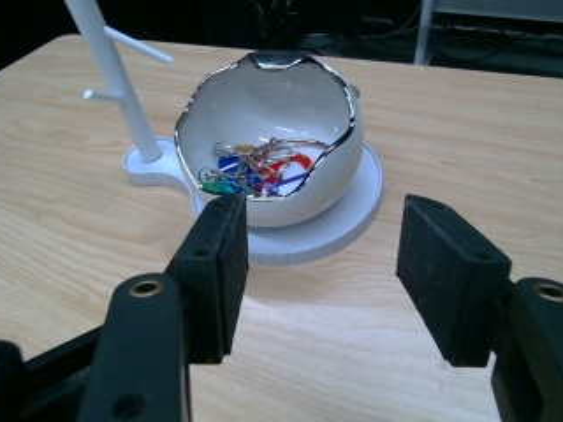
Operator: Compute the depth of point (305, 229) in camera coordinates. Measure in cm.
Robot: Close to 29.4cm.
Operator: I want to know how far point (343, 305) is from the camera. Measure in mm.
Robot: It's roughly 263mm from the lens.
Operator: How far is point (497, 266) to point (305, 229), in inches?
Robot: About 8.8in.
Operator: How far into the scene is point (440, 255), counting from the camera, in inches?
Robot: Point (440, 255) sits about 3.2in away.
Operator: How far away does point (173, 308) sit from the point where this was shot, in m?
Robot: It's roughly 0.064m from the lens.
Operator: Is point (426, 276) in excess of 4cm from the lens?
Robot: yes
